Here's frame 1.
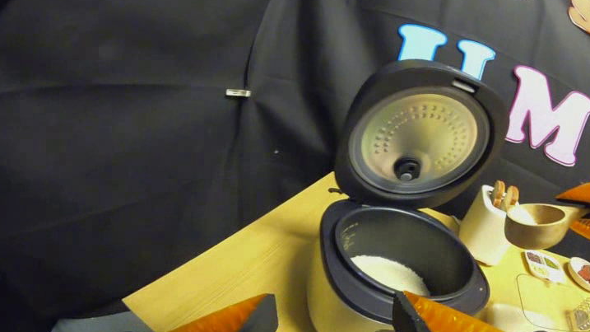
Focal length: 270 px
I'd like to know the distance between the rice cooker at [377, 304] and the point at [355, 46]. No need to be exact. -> 89 cm
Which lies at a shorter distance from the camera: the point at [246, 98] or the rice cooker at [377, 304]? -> the rice cooker at [377, 304]
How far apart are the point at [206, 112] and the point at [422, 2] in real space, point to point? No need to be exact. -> 88 cm
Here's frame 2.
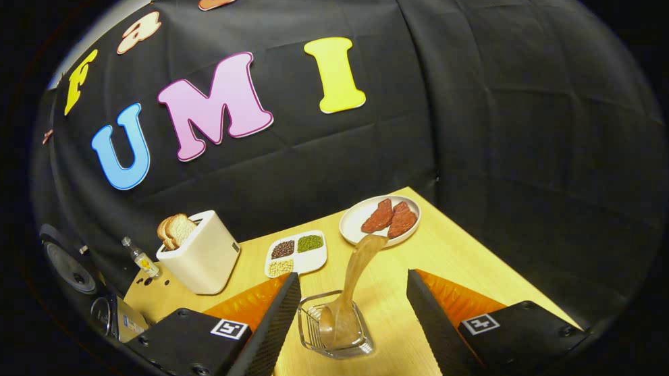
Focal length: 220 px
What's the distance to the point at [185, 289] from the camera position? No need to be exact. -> 46 cm
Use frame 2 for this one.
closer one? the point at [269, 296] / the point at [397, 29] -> the point at [269, 296]
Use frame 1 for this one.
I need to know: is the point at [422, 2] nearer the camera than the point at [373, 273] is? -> nope
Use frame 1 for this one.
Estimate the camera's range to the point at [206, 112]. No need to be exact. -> 85 cm
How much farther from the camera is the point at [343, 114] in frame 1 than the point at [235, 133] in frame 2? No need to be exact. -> 24 cm
